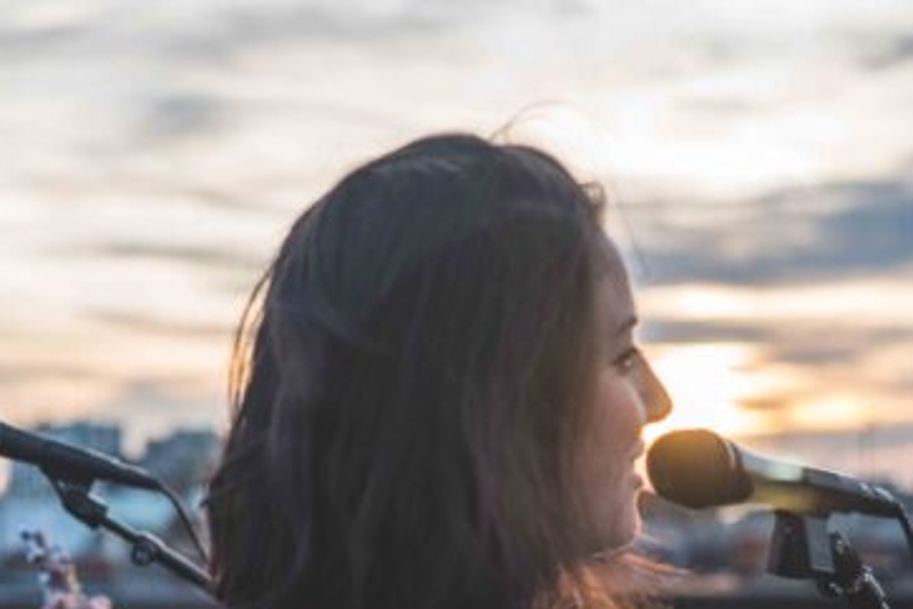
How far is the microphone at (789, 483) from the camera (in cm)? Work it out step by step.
Edge pixels: (647, 482), (894, 496)
Actual span parallel to the image plane ≈ 26.3 cm
Span in pixels = sqrt((894 - 647)^2 + (496 - 482)^2) = 247 px
Focal length ≈ 1570 px
Distance from the camera = focal length * actual span / span in pixels = 1570 * 26.3 / 247 = 167.2 cm
